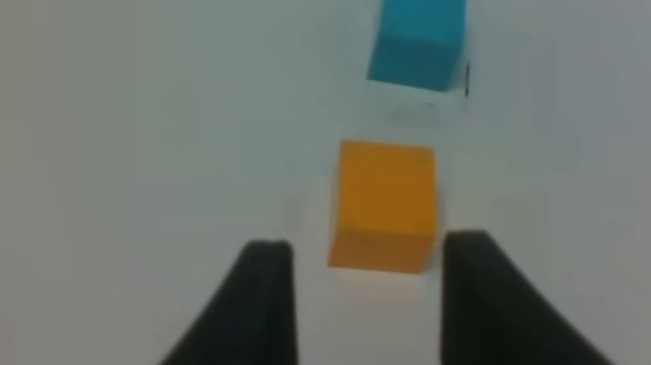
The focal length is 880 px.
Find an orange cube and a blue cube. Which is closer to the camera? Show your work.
Orange cube: at (383, 205), depth ≈ 35.0 cm
Blue cube: at (418, 28), depth ≈ 41.2 cm
Comparison: 35.0 < 41.2
Closer to the camera: orange cube
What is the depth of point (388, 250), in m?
0.358
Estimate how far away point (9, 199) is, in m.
0.377
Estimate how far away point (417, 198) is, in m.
0.354
